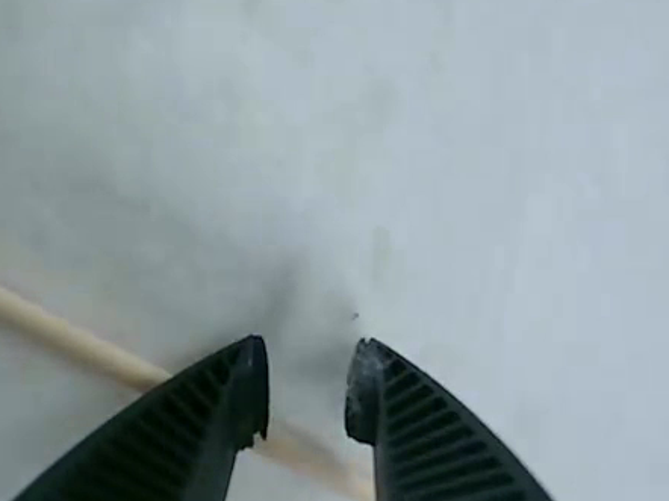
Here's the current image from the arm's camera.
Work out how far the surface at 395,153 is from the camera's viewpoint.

160 millimetres.

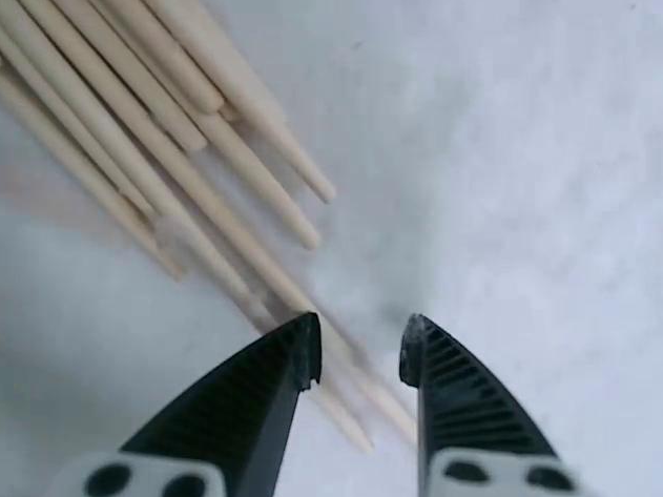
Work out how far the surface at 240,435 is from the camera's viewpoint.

85 millimetres.

